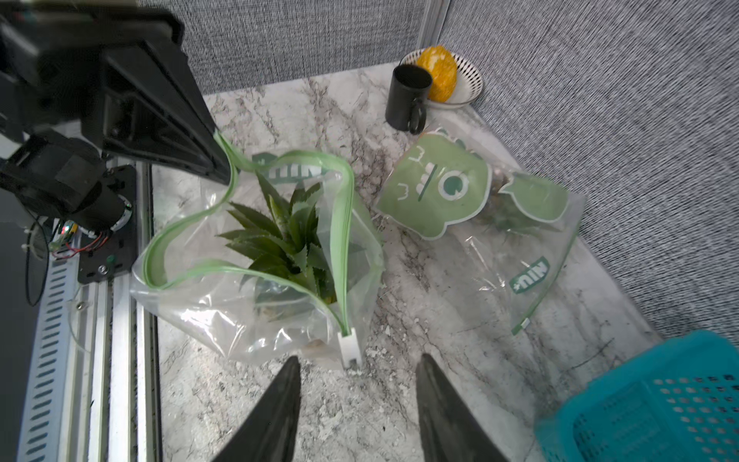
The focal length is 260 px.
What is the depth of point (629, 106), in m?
0.409
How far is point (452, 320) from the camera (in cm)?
40.0
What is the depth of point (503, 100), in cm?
61.0
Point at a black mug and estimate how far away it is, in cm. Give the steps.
Location: (404, 112)
Opposite edges: (388, 95), (423, 101)
Apparent span = √((423 − 388)² + (101 − 95)²) = 36 px
True span ≈ 7.5 cm
Depth = focal length × true span ÷ apparent span = 260 × 7.5 ÷ 36 = 54.2 cm
